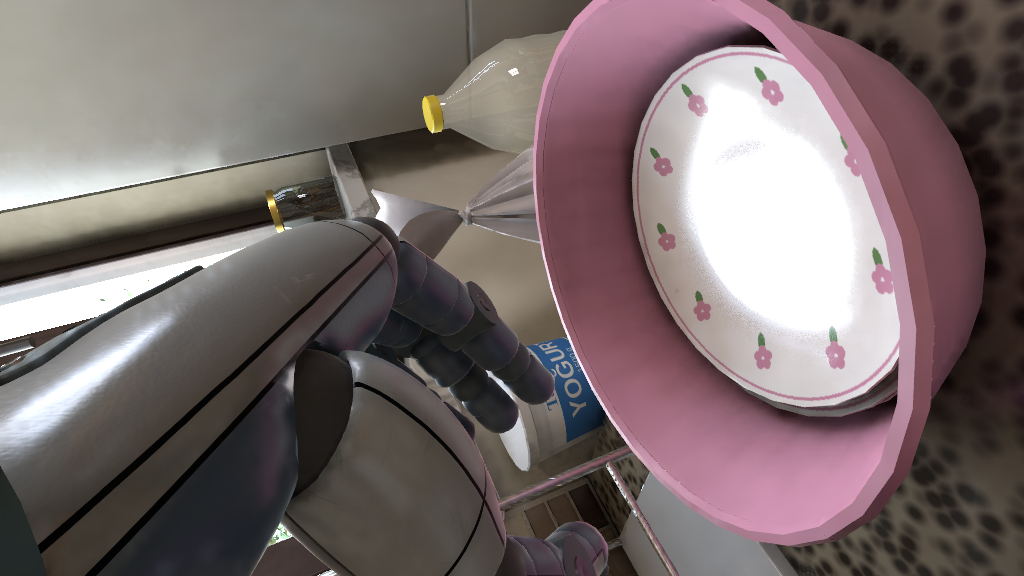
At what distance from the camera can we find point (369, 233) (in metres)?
0.119

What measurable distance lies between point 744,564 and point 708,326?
0.185m

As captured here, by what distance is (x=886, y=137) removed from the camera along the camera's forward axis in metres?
0.149

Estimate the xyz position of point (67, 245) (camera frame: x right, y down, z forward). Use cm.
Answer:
(-83.9, -8.0, 104.3)

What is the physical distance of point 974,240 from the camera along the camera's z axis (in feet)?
0.568

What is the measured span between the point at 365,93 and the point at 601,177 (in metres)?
0.708

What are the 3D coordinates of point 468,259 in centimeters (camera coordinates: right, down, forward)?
(-7.2, -4.7, 91.4)

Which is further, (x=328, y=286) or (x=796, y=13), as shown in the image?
(x=796, y=13)

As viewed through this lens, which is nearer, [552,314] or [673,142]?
[673,142]

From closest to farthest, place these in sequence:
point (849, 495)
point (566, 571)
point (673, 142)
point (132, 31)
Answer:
1. point (566, 571)
2. point (849, 495)
3. point (673, 142)
4. point (132, 31)

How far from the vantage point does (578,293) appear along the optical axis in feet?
1.154

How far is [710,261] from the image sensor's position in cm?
29.9

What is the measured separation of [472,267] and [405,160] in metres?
0.336

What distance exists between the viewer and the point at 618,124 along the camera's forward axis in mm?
308

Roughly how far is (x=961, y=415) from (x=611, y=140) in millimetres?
206

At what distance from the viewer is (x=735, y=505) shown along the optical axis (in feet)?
0.807

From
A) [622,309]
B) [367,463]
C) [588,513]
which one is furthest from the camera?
[588,513]

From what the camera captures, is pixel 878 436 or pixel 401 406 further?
pixel 878 436

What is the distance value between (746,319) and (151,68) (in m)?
0.855

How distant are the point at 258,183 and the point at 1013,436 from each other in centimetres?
117.7

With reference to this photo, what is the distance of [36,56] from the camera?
2.330ft

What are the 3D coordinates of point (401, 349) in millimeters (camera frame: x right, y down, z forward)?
(-36, 20, 178)

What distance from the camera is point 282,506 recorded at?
0.227 ft
